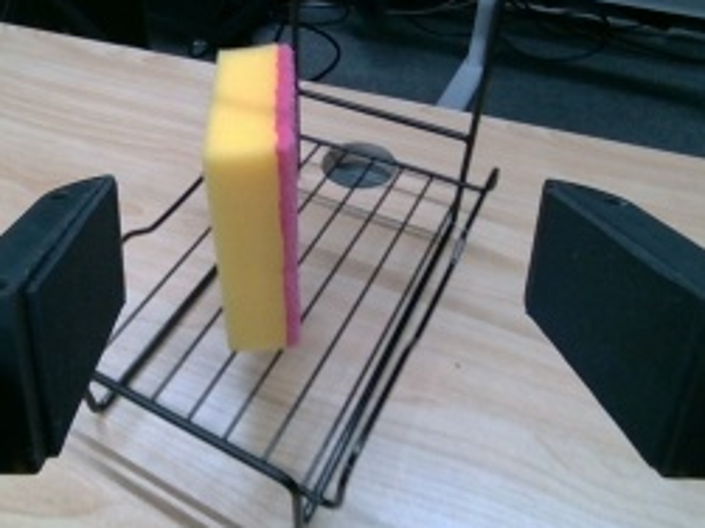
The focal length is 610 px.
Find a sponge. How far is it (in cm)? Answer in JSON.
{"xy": [251, 141], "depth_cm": 19.6}
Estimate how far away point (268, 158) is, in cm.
19.4
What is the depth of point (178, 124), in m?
0.457
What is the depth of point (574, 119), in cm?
150.6
